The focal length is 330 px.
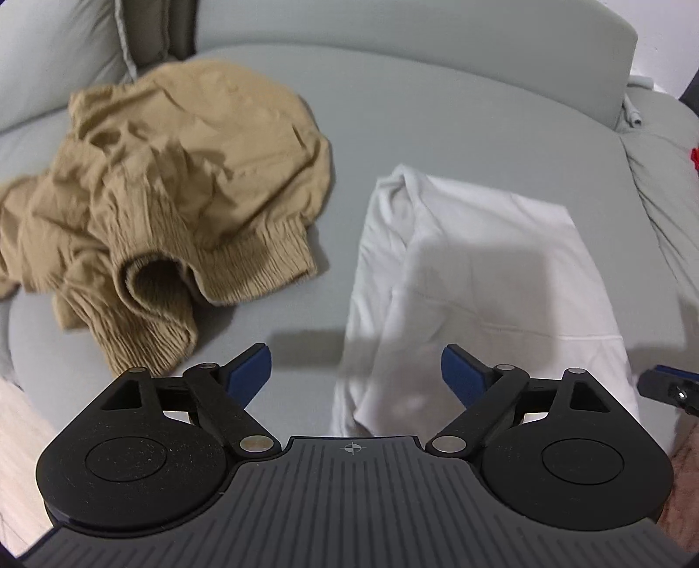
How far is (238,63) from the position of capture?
39.5 centimetres

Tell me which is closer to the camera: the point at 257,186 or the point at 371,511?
the point at 371,511

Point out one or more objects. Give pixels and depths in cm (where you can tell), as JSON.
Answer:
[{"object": "crumpled tan garment", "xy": [166, 191]}, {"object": "white garment", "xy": [493, 271], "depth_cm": 22.8}]

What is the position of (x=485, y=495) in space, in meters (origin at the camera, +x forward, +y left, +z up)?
(0.045, -0.023, -0.039)

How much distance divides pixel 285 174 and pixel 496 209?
0.187m

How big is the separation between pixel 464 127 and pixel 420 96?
0.074 metres

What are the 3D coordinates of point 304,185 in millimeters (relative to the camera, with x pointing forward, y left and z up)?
(251, 41, 73)

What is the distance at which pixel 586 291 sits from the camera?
0.750 feet

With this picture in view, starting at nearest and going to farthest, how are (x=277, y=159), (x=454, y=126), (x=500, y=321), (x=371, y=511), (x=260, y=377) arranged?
(x=371, y=511), (x=260, y=377), (x=500, y=321), (x=277, y=159), (x=454, y=126)

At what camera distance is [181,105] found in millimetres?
291

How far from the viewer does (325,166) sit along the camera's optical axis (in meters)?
0.270

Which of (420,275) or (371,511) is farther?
(420,275)

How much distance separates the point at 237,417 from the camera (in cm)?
7.0

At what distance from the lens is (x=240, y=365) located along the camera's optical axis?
107 mm

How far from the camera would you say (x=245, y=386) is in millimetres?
106

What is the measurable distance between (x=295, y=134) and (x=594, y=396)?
281mm

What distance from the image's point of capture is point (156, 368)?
0.148 m

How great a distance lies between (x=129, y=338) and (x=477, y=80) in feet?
1.776
